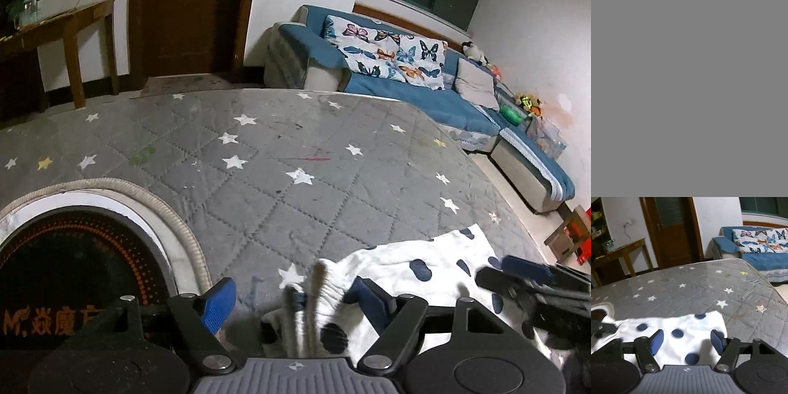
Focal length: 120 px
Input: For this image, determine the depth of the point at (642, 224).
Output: 177.8 cm
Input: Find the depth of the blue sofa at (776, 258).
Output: 126.6 cm
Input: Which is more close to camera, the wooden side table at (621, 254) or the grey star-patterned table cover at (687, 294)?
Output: the grey star-patterned table cover
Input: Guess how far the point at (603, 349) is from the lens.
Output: 6.0 cm
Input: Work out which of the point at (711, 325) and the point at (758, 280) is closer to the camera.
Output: the point at (711, 325)
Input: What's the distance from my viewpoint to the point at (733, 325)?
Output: 20.5 cm
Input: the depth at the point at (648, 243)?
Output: 199.0 cm
